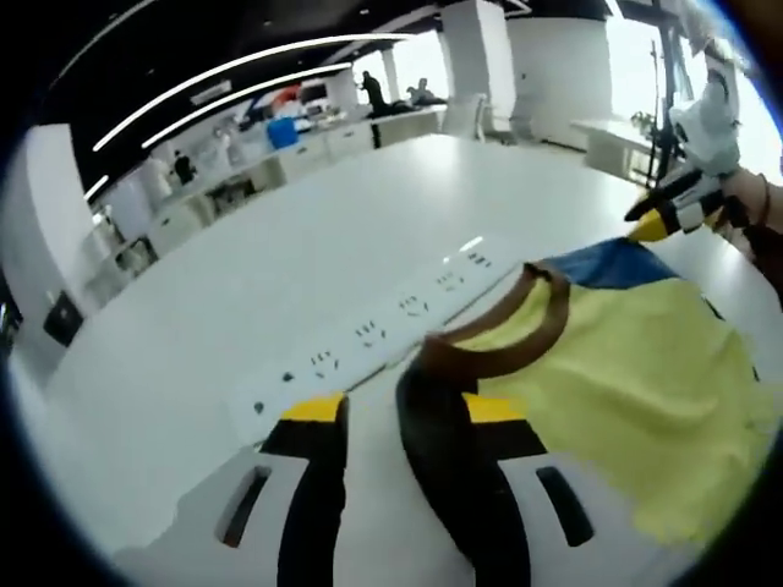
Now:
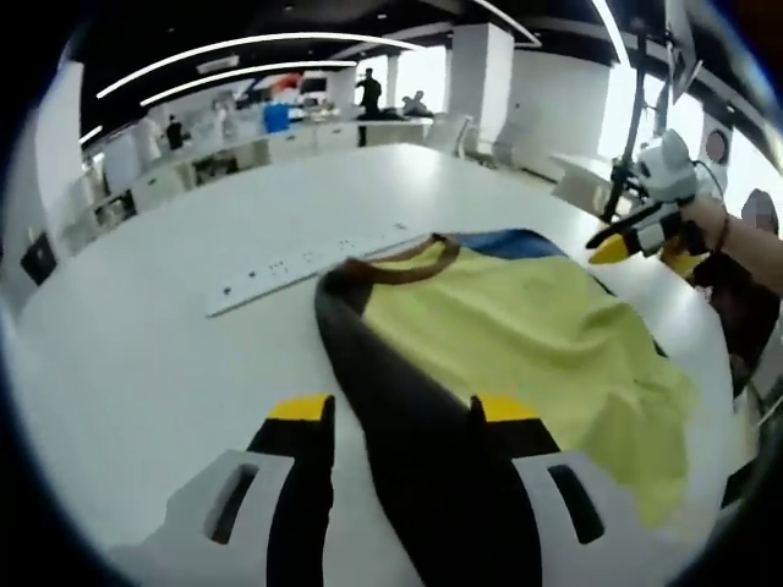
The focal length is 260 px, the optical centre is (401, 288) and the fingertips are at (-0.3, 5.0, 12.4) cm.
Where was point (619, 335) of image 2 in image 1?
[731, 372]
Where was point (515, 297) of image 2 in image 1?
[637, 351]
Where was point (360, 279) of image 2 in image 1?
[455, 376]
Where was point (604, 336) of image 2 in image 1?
[721, 380]
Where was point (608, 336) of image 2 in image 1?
[724, 378]
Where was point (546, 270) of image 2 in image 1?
[661, 300]
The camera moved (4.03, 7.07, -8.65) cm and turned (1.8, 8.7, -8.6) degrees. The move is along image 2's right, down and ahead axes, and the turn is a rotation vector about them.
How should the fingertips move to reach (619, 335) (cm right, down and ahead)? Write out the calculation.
Match in image 1: (731, 372)
Lens distortion: too large to triangulate
Depth by eye ~ 18.5 cm
Right of the camera ~ 21.5 cm
Down from the camera ~ 4.6 cm
From the fingertips = (right, down, depth) - fingertips = (21.5, 4.6, 18.5) - (-0.3, 5.0, 12.4) = (21.8, -0.4, 6.1) cm
Would closing now pinch that exact spot? no
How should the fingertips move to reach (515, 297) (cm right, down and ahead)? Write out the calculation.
Match in image 1: (637, 351)
Lens distortion: too large to triangulate
Depth by eye ~ 24.1 cm
Right of the camera ~ 11.4 cm
Down from the camera ~ 0.9 cm
From the fingertips = (right, down, depth) - fingertips = (11.4, 0.9, 24.1) - (-0.3, 5.0, 12.4) = (11.7, -4.1, 11.7) cm
Would closing now pinch that exact spot? no
